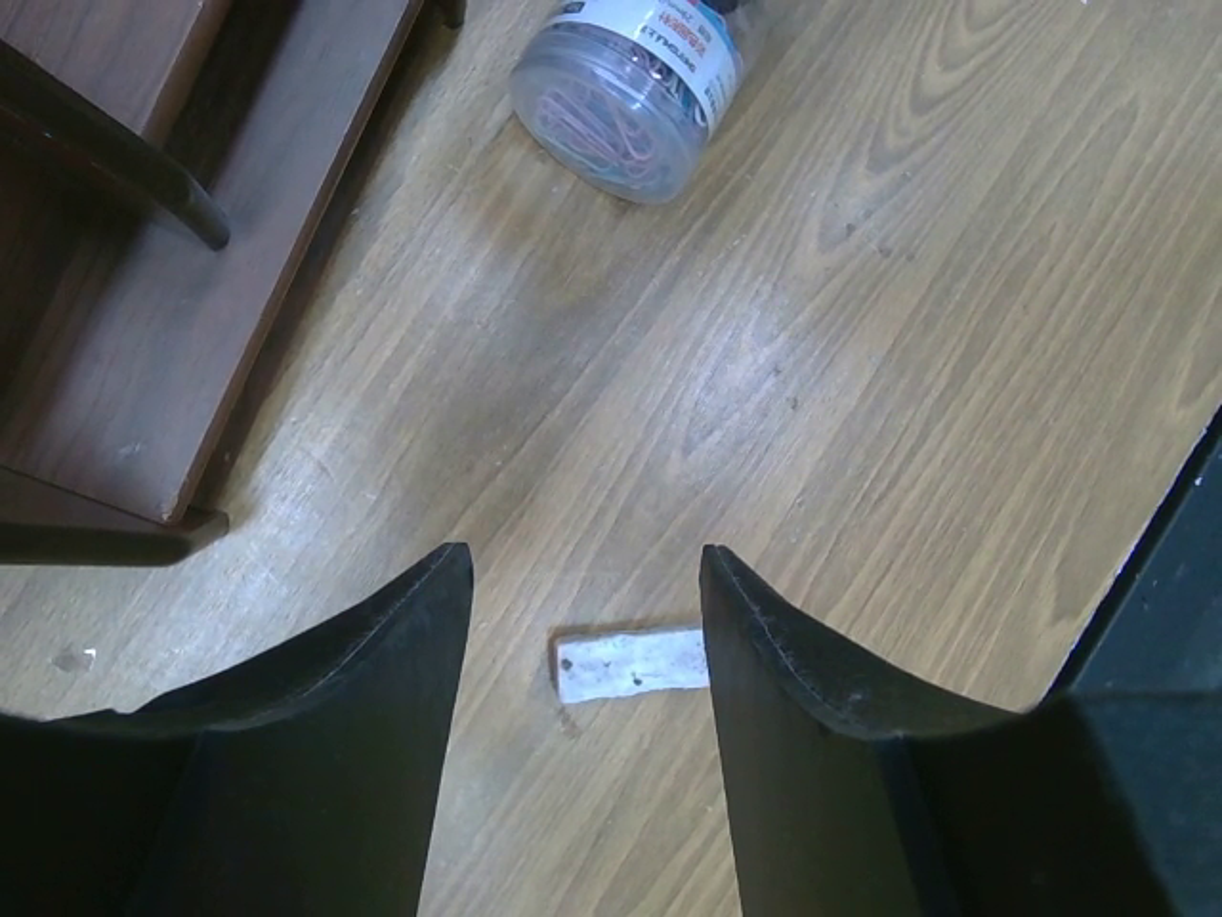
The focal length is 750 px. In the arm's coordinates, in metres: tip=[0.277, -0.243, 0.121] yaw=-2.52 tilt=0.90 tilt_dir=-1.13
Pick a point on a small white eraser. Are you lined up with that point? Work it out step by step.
Small white eraser: pixel (625, 663)
Going straight down, the gripper lands at: (527, 525)
Gap right in the picture ≈ 0.031 m
Gap up in the picture ≈ -0.046 m
Picture right, in the arm's axes = (cos(yaw), sin(yaw)) = (cos(-2.52), sin(-2.52)) = (-0.813, -0.582)
Picture up, in the arm's axes = (-sin(yaw), cos(yaw)) = (0.582, -0.813)
Move = gap right × picture right + gap up × picture up = 0.031 × (-0.813, -0.582) + (-0.046) × (0.582, -0.813) = (-0.052, 0.019) m
Goal = tip + move = (0.277, -0.243) + (-0.052, 0.019) = (0.225, -0.224) m
Length of the move = √((-0.052)² + 0.019²) = 0.055 m
Lined up (within 0.02 m)? 0.055 ≥ 0.02, so no
